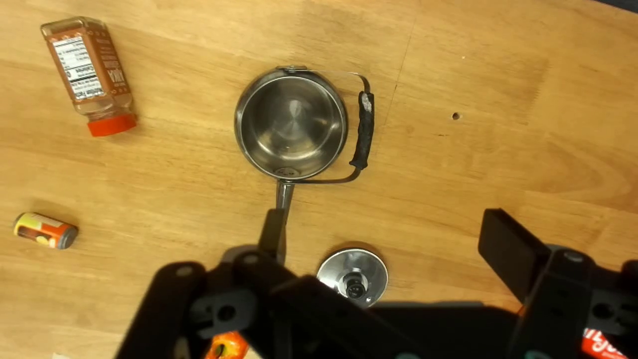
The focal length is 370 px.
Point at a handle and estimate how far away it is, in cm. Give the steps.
Location: (366, 97)
Edges: (358, 169), (369, 92)
Size in pixels = sqrt((369 - 358)^2 + (169 - 92)^2) = 78 px
True size: about 7.8 cm
Distance from the camera = focal length * true size / size in pixels = 370 * 7.8 / 78 = 37.0 cm
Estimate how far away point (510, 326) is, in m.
0.088
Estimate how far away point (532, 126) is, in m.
0.434
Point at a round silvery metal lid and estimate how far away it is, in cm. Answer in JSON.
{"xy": [353, 270], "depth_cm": 47.2}
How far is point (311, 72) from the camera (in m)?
0.332
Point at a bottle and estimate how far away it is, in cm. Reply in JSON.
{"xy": [76, 35], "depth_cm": 33.4}
